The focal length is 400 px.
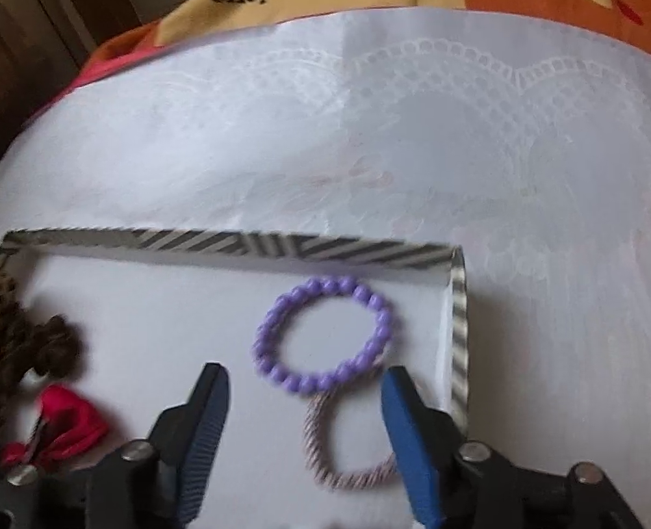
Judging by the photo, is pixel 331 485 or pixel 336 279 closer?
pixel 331 485

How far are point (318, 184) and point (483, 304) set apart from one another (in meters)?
0.113

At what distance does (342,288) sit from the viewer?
0.665 ft

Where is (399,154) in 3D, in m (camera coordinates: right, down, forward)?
(0.043, -0.063, 0.220)

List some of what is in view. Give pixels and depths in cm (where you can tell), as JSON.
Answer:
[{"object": "purple bead bracelet", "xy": [319, 286]}, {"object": "pink braided band", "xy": [358, 481]}, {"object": "tray", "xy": [221, 240], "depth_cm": 20.3}]

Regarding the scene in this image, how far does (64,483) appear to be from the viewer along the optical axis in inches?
2.52

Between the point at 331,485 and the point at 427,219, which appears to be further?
the point at 427,219

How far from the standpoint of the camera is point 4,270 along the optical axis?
239 mm

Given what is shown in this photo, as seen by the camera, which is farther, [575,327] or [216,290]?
[216,290]

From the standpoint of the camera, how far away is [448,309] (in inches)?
7.47

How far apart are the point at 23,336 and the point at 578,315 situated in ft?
1.082

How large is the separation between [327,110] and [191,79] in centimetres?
12.0

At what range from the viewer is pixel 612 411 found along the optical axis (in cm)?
15.0

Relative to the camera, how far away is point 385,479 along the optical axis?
155 mm

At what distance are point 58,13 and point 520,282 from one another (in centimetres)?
73.1

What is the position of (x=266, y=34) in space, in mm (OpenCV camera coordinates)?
(-42, -172, 259)

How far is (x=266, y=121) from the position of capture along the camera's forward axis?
0.243 m

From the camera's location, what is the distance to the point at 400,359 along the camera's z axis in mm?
184
